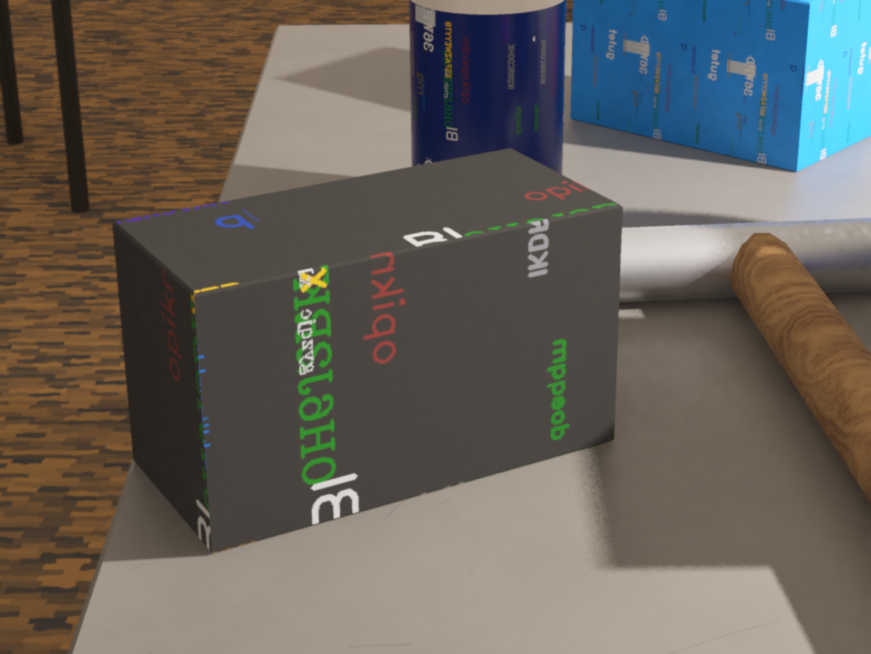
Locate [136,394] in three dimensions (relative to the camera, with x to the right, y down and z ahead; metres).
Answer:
(-0.086, 0.020, 0.501)

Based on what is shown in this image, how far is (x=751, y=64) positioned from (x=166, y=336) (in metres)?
0.373

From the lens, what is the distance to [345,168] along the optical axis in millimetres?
764

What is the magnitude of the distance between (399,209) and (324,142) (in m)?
0.312

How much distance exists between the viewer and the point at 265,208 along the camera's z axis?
49.6 cm

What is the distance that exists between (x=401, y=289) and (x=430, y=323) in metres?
0.015

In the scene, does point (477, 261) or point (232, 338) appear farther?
point (477, 261)

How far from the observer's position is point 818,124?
29.82 inches

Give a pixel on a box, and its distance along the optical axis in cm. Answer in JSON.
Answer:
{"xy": [366, 339], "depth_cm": 46.9}

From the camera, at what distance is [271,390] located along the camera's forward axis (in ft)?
1.510

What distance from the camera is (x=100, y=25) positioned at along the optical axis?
12.086ft

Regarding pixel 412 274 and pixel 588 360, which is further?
pixel 588 360

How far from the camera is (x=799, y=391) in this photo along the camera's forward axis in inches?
21.23

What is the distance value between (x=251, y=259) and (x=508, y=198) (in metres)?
0.084

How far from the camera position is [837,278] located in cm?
61.9

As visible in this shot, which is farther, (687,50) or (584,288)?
(687,50)

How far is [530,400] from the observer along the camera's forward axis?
0.505 metres

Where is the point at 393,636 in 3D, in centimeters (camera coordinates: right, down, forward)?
(-1.0, 7.7, 43.4)
